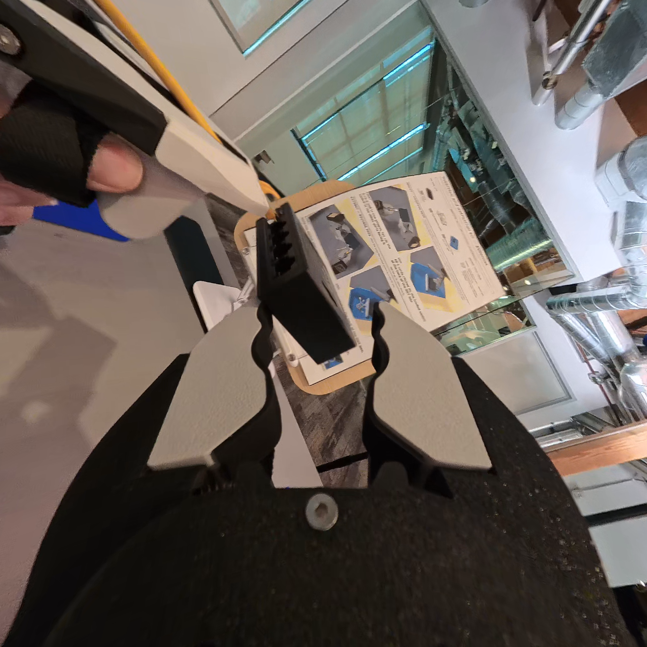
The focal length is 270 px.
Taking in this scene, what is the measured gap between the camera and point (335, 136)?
4341 millimetres

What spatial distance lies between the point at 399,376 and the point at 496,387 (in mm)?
4419

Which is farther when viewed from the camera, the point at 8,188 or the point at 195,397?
the point at 8,188

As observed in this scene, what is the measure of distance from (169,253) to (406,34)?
3.791 metres

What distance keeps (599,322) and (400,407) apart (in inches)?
147.56

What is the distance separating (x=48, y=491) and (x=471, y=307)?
0.594 m

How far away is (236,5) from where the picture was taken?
232.3 centimetres

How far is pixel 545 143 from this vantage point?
2.281m

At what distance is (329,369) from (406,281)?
7.93 inches

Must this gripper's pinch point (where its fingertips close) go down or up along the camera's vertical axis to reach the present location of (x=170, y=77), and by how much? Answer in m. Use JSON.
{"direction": "up", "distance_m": 0.093}

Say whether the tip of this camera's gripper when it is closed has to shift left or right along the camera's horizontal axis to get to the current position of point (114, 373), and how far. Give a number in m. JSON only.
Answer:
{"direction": "left", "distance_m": 0.244}

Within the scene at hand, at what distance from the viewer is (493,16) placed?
92.80 inches

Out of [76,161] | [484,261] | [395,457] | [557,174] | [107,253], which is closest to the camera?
[395,457]

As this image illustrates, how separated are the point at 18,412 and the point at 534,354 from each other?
4.543 meters

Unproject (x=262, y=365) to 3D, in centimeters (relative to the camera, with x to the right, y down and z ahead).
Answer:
(-2.1, 1.4, 9.2)

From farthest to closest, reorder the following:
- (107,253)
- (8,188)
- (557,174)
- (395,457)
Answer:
(557,174) → (107,253) → (8,188) → (395,457)

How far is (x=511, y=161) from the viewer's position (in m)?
2.405

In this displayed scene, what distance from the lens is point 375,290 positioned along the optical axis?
1.522ft

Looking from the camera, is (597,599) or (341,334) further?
(341,334)

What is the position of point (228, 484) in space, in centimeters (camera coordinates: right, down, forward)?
(-2.3, 3.9, 6.6)

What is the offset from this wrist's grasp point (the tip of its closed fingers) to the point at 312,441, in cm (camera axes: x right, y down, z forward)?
(-8.2, 92.6, 196.1)

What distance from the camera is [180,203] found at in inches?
4.78

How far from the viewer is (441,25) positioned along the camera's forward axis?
247.5cm

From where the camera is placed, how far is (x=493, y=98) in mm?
2378

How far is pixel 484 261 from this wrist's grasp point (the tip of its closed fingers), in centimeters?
52.4

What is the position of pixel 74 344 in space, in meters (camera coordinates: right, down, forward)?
(-0.269, 0.023, 0.294)

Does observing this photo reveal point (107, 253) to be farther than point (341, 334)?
Yes
